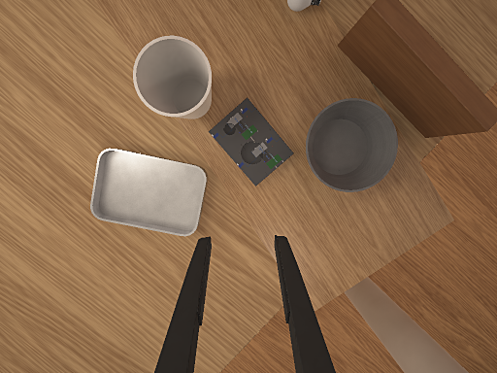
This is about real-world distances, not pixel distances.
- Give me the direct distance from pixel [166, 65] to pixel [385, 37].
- approx. 236 millimeters
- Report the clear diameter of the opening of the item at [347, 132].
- approx. 106 millimeters
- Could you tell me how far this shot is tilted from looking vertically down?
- approx. 6°
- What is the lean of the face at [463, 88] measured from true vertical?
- approx. 90°
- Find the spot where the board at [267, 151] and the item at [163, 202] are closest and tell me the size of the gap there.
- approx. 38 millimeters
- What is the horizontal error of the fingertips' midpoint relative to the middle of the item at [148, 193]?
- approx. 124 millimeters
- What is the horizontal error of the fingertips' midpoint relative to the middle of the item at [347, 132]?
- approx. 141 millimeters
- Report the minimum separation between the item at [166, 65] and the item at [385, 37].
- approx. 167 millimeters
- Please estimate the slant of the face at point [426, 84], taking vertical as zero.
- approx. 0°
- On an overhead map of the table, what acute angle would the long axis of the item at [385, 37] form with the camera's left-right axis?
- approx. 44°
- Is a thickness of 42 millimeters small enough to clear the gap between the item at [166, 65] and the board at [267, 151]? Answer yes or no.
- no
